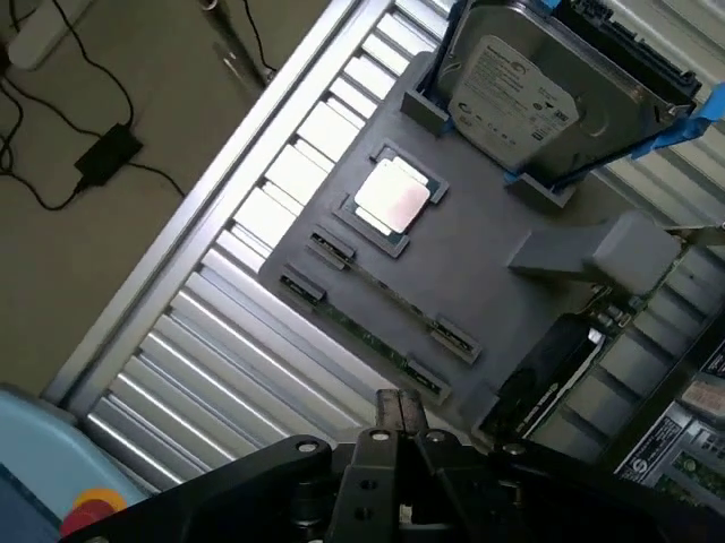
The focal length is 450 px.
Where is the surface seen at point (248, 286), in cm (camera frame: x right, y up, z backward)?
(-8.5, -0.8, -33.5)

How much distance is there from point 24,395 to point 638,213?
38.7 centimetres

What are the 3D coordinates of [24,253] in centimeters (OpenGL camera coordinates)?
(-91.5, 6.2, -119.6)

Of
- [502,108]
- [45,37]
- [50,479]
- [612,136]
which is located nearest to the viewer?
[612,136]

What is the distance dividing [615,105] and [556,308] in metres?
0.17

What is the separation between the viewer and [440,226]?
0.32 m

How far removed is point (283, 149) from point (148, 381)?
0.670 ft

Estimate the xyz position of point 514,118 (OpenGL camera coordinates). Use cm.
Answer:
(8.6, 8.9, -24.8)

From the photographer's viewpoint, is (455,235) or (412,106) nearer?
(412,106)

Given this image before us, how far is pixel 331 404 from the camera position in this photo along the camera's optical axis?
0.34 meters

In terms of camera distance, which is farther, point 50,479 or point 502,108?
point 50,479

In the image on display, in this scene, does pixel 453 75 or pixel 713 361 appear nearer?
pixel 453 75

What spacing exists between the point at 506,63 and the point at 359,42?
0.507ft

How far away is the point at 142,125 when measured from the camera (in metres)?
1.16

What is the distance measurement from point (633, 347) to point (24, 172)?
143.7 cm

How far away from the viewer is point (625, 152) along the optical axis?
0.21 meters

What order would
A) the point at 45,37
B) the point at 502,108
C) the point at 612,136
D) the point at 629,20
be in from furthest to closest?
the point at 45,37
the point at 629,20
the point at 502,108
the point at 612,136

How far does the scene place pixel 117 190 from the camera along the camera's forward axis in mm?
1176

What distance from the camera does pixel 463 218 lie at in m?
0.32

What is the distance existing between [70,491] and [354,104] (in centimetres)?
33.2

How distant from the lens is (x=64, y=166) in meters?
1.18

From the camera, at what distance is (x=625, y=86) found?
0.18 m

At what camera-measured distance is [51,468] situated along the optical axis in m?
0.29
